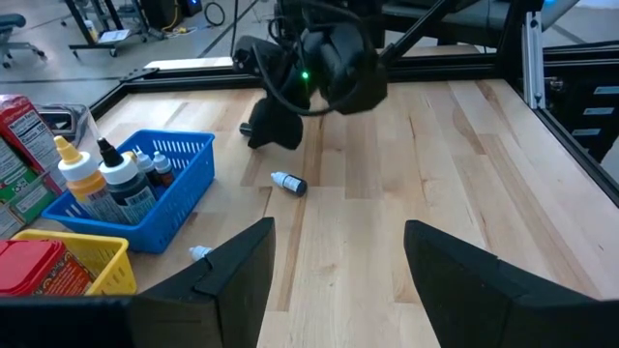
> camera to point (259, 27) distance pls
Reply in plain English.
That's 3549 mm.
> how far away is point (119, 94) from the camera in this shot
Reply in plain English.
I'd estimate 616 mm.
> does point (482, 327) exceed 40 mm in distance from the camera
yes
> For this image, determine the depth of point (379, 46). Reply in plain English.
Close to 842 mm.
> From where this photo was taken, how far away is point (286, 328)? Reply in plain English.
Roughly 250 mm from the viewpoint.
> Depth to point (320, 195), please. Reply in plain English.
The depth is 362 mm.
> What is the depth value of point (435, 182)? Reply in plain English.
It's 363 mm away.
